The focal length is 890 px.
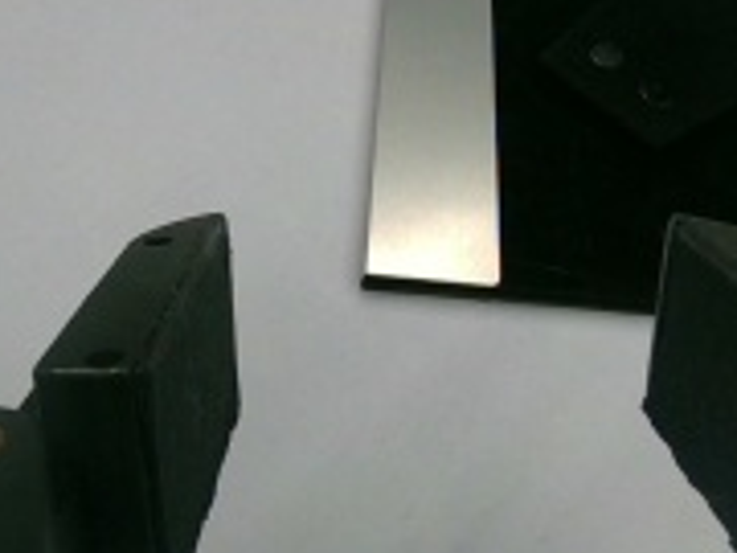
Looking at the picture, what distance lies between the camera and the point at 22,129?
0.213m

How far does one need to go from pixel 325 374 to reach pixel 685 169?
0.106m

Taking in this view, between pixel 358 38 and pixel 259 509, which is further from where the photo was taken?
pixel 358 38

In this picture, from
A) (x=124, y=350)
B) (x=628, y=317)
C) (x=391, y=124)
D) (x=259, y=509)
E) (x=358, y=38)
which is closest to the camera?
(x=124, y=350)

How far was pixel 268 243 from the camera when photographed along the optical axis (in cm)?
19.8

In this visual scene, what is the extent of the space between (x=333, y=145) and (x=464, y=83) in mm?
40

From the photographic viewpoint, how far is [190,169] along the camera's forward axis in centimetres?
20.9

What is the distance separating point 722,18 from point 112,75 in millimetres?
168

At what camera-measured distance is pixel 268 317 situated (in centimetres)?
18.6

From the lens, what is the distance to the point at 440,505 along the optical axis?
0.164 meters

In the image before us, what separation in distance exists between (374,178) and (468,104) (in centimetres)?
3.7

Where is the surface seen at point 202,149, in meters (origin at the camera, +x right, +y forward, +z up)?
(-0.039, 0.213, 0.030)

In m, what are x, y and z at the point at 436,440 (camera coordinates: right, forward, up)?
(0.013, 0.172, -0.032)

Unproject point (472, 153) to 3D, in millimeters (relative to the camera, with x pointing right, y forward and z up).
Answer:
(25, 216, 29)

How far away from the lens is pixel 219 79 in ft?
0.750

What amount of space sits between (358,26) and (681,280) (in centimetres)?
16.7

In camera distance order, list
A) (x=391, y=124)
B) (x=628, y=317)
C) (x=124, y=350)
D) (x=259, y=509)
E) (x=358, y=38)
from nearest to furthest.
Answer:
(x=124, y=350) < (x=259, y=509) < (x=628, y=317) < (x=391, y=124) < (x=358, y=38)

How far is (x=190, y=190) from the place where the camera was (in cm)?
20.5

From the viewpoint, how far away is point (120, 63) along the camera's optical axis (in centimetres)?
22.9

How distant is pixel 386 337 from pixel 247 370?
0.030m

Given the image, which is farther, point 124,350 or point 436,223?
point 436,223

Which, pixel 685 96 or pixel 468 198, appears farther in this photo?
pixel 685 96

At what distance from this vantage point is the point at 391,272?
192mm
